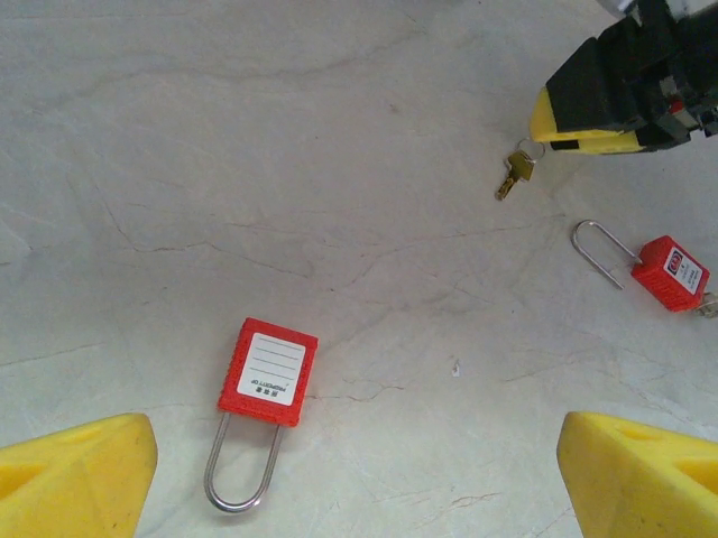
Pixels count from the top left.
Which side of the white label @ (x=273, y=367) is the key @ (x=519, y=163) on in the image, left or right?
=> Right.
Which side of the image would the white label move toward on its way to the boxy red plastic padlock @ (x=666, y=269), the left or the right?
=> Right.
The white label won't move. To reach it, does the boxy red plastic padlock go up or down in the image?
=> Down.
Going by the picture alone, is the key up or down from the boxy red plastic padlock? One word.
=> Up.
